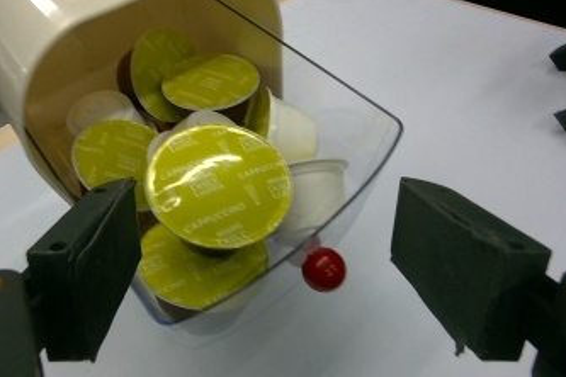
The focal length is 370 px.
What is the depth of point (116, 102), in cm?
20.0
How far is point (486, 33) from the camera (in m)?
0.43
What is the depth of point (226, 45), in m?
0.21
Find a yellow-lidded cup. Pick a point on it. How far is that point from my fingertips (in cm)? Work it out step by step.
Where the fingertips would meet: at (269, 194), depth ≈ 11.2 cm
Yellow-lidded cup: at (216, 180), depth ≈ 12.6 cm
Forward = object depth − fingertip depth = 12.6 − 11.2 = 1.4 cm
Right of the fingertips ≈ -1.7 cm
Down from the fingertips ≈ -0.4 cm
Straight-line distance = √(forward² + right² + down²) = √(1.4² + (-1.7)² + (-0.4)²) = 2.2 cm
